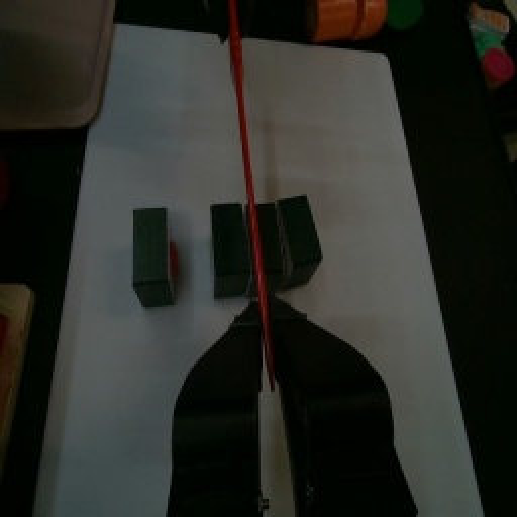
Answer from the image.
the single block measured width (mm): 18
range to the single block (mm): 171
